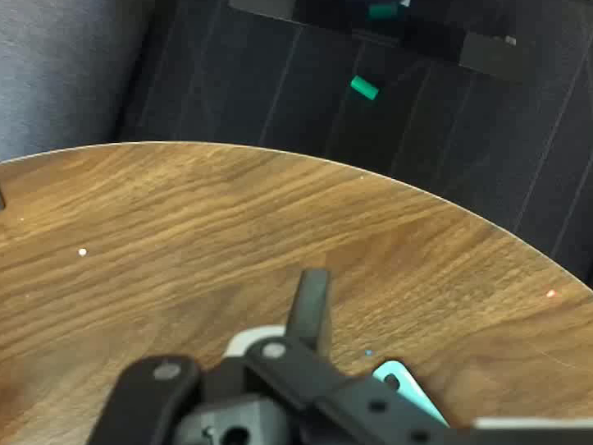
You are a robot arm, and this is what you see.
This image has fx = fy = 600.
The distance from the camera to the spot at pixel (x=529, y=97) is 131.7 centimeters.
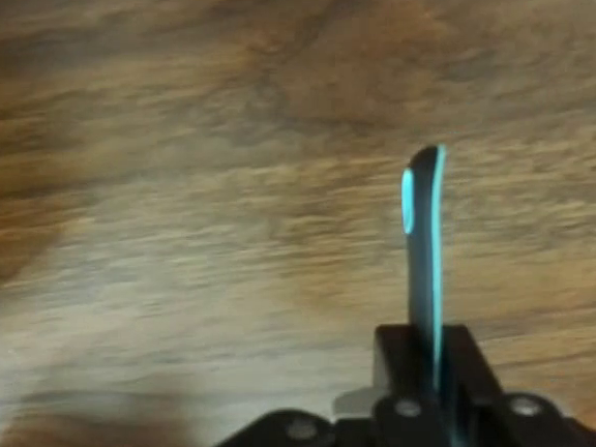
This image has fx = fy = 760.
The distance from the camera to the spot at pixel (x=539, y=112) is 21.2 centimeters.
